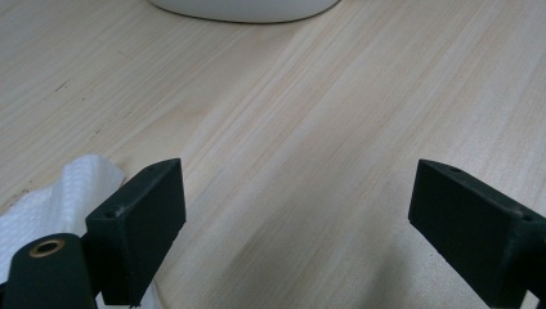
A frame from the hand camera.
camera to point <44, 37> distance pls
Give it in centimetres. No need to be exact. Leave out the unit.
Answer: 23
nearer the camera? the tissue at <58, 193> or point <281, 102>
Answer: tissue at <58, 193>
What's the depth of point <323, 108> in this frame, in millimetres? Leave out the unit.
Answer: 153
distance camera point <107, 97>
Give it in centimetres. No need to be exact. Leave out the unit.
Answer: 18
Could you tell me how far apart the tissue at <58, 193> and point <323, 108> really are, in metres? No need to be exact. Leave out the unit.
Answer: 0.13
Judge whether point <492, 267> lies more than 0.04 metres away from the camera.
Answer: yes
